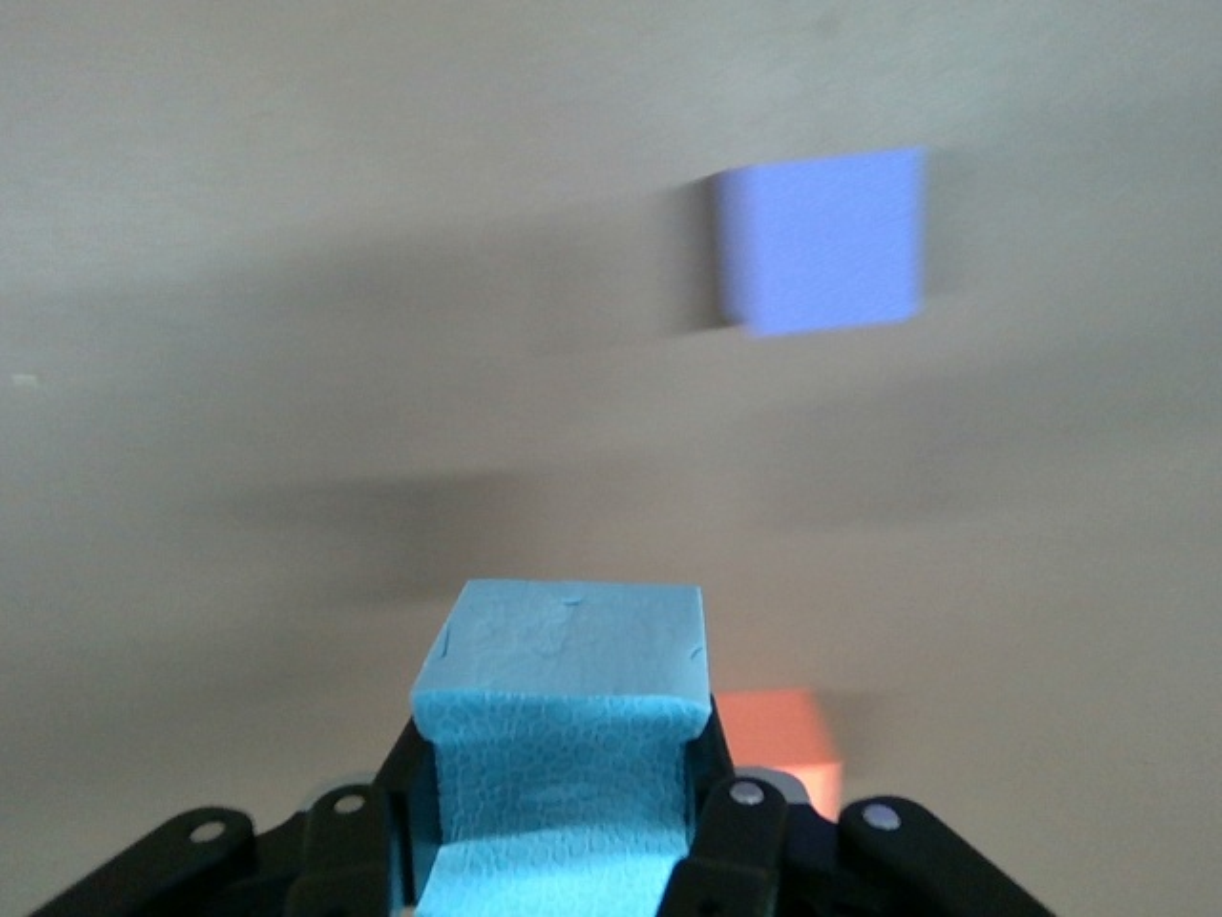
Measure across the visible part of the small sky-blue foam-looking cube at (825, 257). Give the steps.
True size ≈ 5.9 cm
Endpoints: (815, 158), (833, 327)
Size in pixels = √((833 - 815)² + (327 - 158)²) = 170 px
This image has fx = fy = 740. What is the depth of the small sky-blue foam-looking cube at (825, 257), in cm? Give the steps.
Distance from the camera = focal length × true size / size in pixels = 740 × 5.9 / 170 = 25.7 cm
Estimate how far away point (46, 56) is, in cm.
28.4
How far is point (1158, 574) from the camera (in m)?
0.382
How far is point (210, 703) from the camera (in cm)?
39.3
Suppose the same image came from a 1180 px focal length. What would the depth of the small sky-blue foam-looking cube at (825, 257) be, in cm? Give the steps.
Distance from the camera = focal length × true size / size in pixels = 1180 × 5.9 / 170 = 41.0 cm
